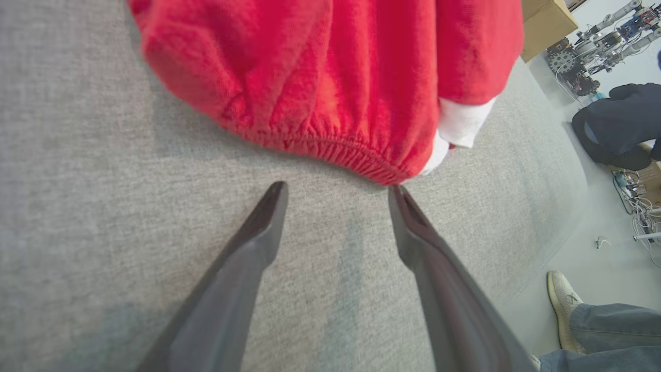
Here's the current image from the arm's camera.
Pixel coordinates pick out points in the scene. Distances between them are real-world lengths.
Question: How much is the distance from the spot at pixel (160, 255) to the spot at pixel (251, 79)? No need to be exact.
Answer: 7 cm

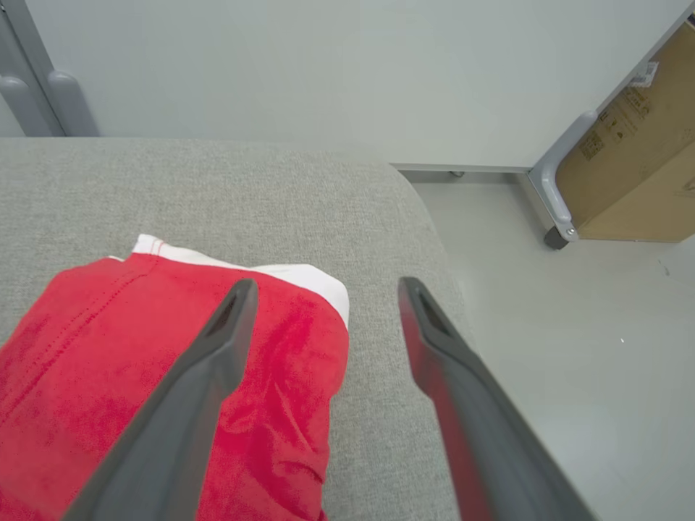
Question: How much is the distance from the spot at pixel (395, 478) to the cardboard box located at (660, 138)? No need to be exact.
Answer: 73 cm

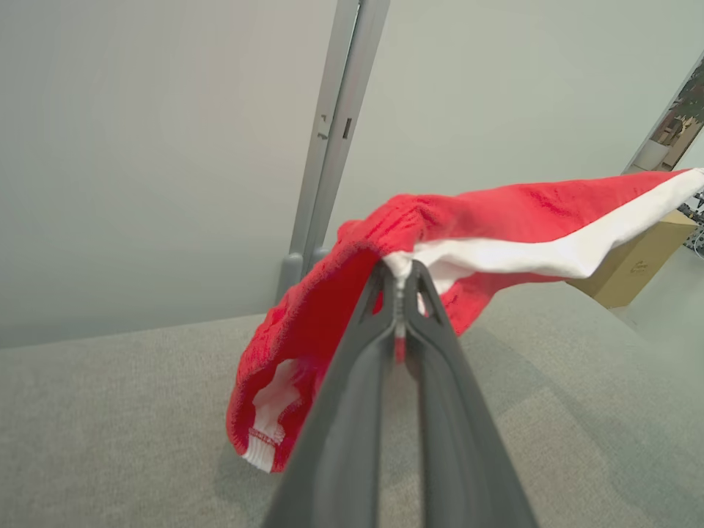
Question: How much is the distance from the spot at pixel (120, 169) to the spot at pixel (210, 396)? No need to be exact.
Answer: 28 cm

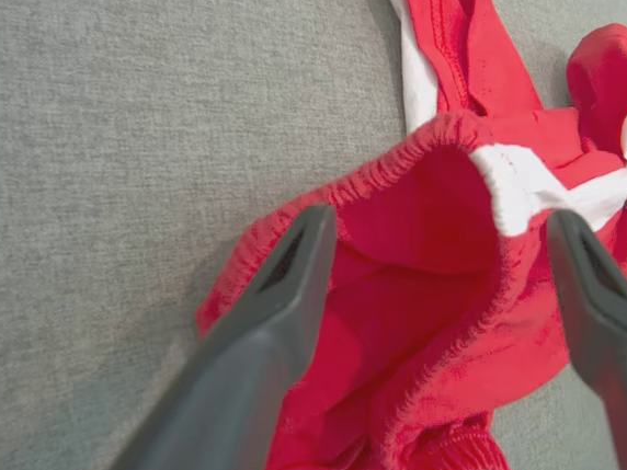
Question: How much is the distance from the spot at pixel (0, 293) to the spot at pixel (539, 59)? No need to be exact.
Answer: 28 cm

